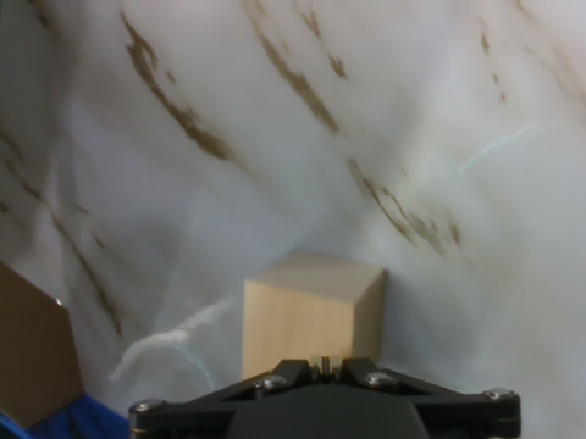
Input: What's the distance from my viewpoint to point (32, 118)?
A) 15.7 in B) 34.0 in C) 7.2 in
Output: A
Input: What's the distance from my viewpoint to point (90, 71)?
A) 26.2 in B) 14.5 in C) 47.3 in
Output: B
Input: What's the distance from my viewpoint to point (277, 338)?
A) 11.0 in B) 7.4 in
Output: A
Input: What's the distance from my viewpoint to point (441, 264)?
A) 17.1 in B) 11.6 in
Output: B
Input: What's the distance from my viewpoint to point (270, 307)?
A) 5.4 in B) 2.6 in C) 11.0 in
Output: C
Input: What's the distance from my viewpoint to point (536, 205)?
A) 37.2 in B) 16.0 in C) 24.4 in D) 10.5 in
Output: D
